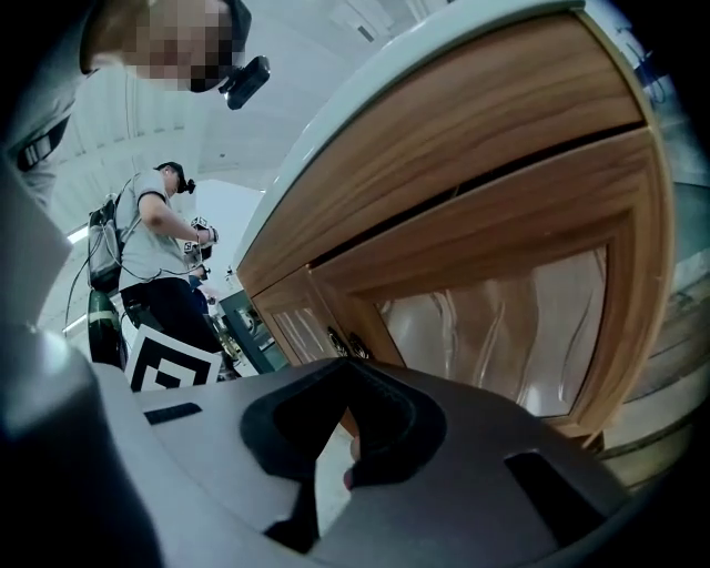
Q1. What depth would a depth sensor at the camera report for the point at column 368, row 156?
(1) 6 centimeters (2) 9 centimeters
A1. (2)

Q2. How far into the scene is the point at column 493, row 305, counting from the camera?
(1) 9 centimeters (2) 28 centimeters (3) 13 centimeters (4) 19 centimeters
A2. (1)

Q3. From this vantage point, how far off is the point at column 253, row 206?
(1) 150 centimeters (2) 229 centimeters (3) 349 centimeters (4) 99 centimeters
A3. (3)

Q4. What's the distance from my viewpoint to the point at column 368, row 287?
(1) 14 centimeters (2) 3 centimeters (3) 7 centimeters (4) 28 centimeters
A4. (1)

